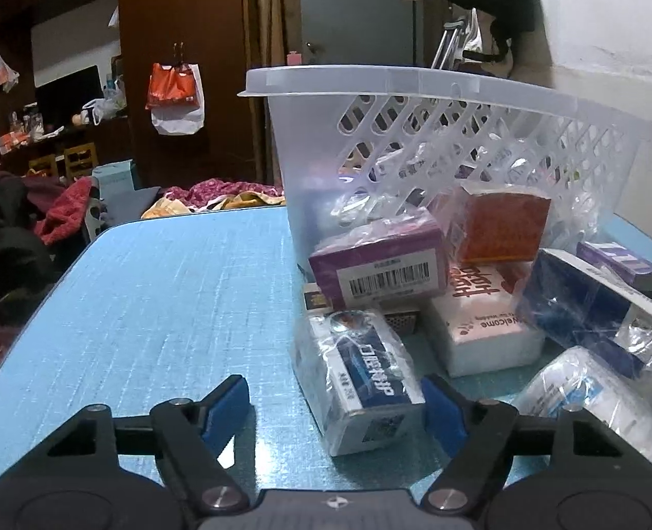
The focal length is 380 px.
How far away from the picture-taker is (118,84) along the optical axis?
2.095 metres

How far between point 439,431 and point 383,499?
6.0 cm

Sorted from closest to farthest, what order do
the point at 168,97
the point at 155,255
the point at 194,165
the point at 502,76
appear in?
the point at 155,255, the point at 502,76, the point at 168,97, the point at 194,165

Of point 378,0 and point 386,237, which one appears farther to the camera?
point 378,0

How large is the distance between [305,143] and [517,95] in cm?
11.3

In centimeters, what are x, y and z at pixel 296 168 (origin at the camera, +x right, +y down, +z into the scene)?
(-1.6, -5.1, 20.0)

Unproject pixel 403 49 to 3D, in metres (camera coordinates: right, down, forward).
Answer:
(0.510, -1.472, 2.271)

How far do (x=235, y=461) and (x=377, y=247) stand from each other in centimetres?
10.8

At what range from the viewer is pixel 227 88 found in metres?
2.018

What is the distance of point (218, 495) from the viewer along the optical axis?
5.9 centimetres

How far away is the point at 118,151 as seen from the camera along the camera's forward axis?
2133mm

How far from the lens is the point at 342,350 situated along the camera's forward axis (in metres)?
0.141

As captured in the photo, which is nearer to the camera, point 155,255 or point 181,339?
point 181,339

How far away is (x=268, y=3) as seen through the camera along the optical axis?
81.62 inches

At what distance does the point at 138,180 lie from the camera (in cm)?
217.3

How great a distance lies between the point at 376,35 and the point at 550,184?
249.7 cm

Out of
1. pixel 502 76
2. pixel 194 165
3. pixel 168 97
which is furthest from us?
pixel 194 165

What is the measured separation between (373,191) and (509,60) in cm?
128.1

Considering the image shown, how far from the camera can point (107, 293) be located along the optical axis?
0.237m

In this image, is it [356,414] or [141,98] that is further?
[141,98]

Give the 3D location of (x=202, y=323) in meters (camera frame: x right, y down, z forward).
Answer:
(-0.070, 0.032, 0.207)

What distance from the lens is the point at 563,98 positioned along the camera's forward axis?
16.6 centimetres

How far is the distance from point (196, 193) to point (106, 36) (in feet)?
7.103
